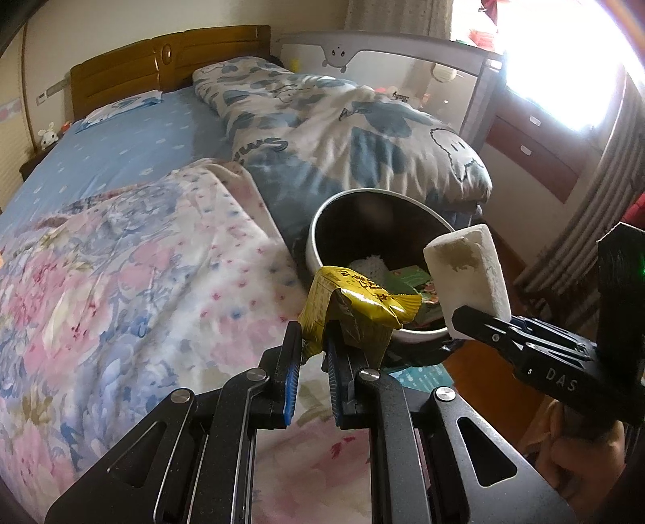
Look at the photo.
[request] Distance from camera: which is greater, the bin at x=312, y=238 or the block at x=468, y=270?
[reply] The bin.
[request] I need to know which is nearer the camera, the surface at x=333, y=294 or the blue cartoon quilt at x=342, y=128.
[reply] The surface at x=333, y=294.
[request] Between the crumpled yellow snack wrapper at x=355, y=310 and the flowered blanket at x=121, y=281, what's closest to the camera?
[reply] The crumpled yellow snack wrapper.
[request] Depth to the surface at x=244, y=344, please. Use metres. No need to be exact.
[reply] 0.19 metres.
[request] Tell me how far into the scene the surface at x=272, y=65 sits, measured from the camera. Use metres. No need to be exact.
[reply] 1.43 metres.
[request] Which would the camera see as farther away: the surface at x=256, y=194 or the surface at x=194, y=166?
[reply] The surface at x=194, y=166.
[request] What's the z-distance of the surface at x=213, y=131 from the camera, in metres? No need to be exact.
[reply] 0.73 metres.
